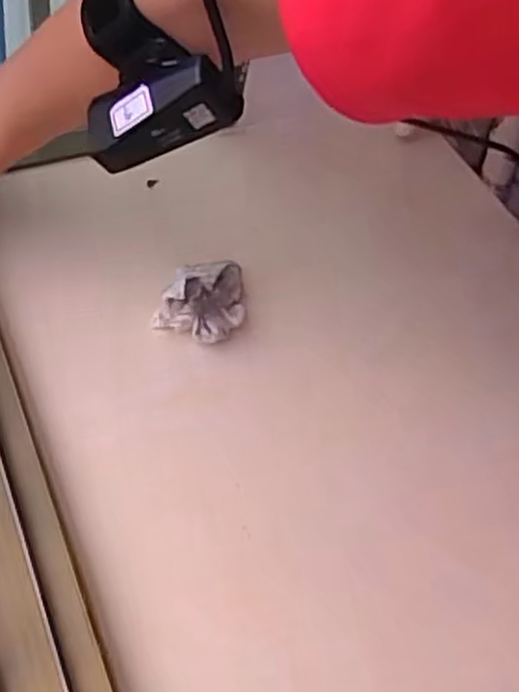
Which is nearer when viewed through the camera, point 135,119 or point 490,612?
point 135,119

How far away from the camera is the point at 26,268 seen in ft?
1.615

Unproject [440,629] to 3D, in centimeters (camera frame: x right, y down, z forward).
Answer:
(10.2, 16.1, 44.8)

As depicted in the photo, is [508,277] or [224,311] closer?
[224,311]

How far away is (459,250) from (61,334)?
34.1cm

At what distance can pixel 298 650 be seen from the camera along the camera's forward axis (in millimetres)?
434

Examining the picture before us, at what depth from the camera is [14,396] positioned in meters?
0.456

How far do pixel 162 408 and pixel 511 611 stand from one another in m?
0.238

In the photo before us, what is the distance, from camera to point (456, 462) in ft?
1.686

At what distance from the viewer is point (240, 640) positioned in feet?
1.422

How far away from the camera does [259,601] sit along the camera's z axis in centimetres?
44.7

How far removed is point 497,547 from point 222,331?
0.216 meters

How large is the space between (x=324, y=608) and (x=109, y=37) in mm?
333

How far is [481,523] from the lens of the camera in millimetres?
488

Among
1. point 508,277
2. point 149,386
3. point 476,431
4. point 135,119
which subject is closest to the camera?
point 135,119

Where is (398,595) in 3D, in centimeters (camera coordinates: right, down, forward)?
(8.0, 14.5, 45.9)

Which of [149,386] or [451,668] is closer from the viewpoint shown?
[451,668]

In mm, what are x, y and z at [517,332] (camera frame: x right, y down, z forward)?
(198, -12, 599)

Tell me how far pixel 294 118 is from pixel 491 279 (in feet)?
0.727

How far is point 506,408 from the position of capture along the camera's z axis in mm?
552

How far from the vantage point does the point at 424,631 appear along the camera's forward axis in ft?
1.466

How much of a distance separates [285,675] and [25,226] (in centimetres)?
33.1

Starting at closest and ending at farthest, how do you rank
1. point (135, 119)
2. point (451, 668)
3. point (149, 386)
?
point (135, 119) → point (451, 668) → point (149, 386)
